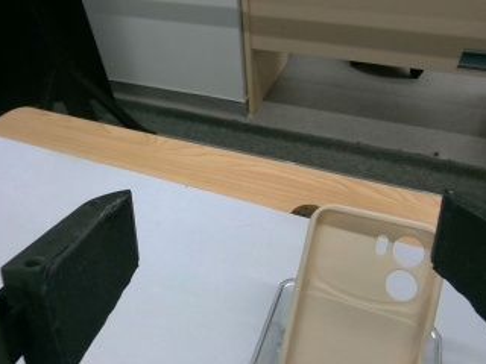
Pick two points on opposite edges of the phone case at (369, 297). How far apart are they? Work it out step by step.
Physical size ≈ 8.2 cm
Endpoints: (295, 280), (434, 312)
Size in pixels = √((434 − 295)² + (312 − 280)²) = 143 px
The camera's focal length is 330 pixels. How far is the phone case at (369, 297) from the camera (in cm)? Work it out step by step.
Depth = focal length × physical size ÷ size in pixels = 330 × 8.2 ÷ 143 = 18.9 cm
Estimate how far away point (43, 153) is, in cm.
44.7
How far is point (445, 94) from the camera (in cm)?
169.0
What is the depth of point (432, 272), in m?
0.19
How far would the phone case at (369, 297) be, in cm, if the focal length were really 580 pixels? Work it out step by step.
Depth = focal length × physical size ÷ size in pixels = 580 × 8.2 ÷ 143 = 33.3 cm
